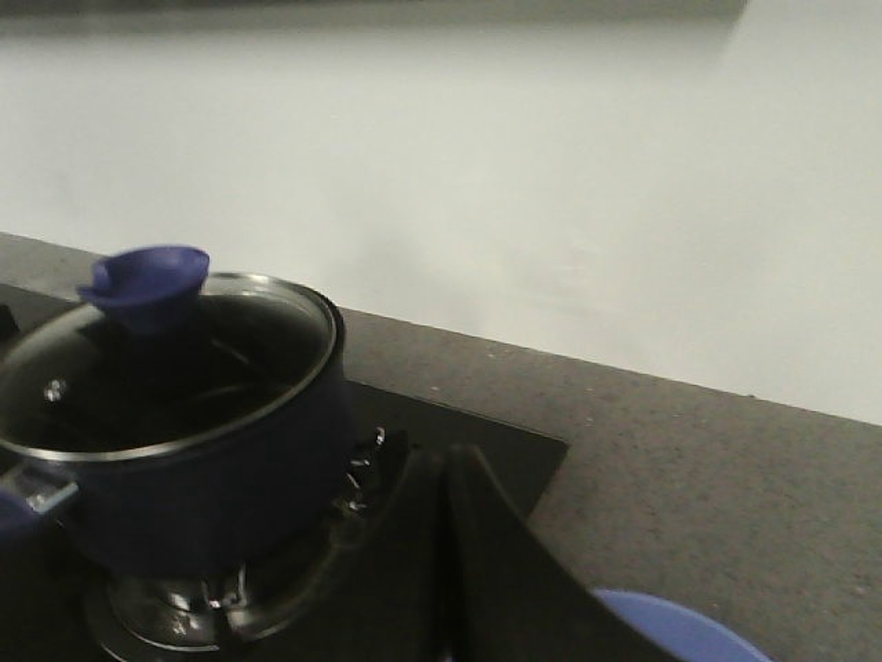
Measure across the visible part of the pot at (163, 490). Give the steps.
Actual size ≈ 15.9 cm
Edges: (177, 247), (177, 575)
Apparent size = 575 - 247 = 328 px
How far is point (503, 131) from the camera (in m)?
0.499
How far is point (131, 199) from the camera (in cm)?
76.6
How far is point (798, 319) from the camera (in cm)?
46.1
